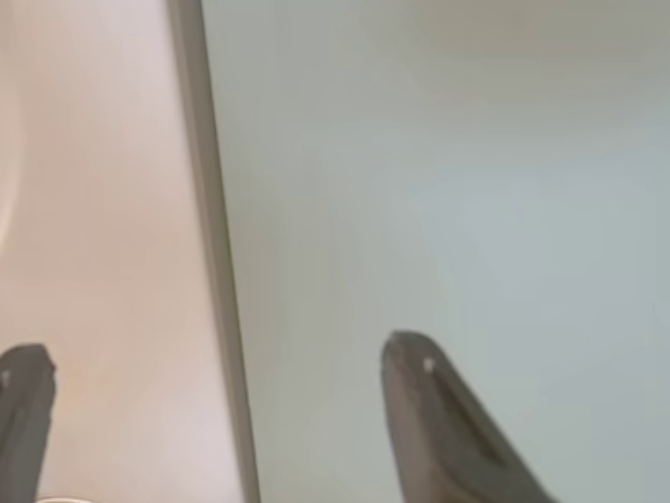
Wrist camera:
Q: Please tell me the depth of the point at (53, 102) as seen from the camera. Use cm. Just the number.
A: 31.5
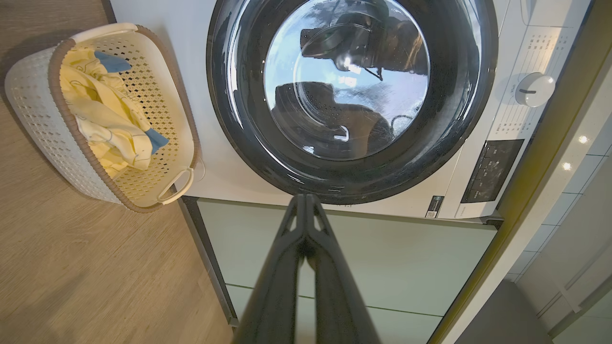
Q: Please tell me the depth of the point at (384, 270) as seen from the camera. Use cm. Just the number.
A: 65.3
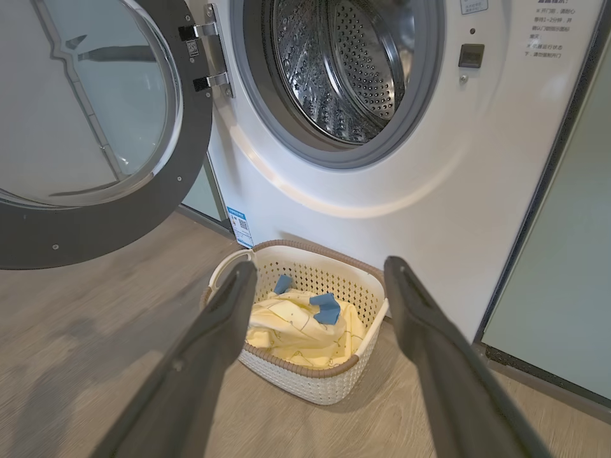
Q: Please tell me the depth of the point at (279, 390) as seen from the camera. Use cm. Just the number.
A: 53.1
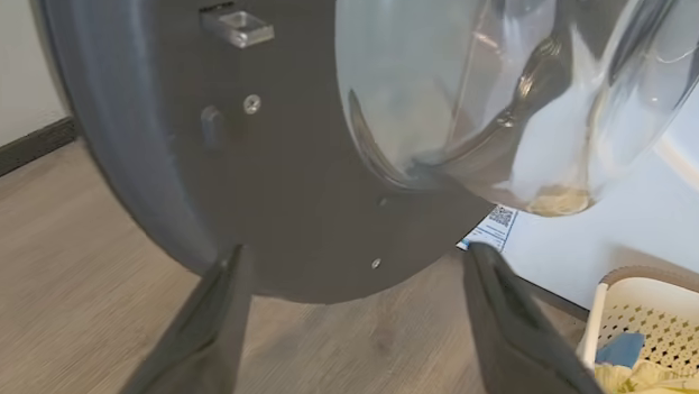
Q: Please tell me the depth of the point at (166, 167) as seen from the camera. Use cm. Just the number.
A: 18.0
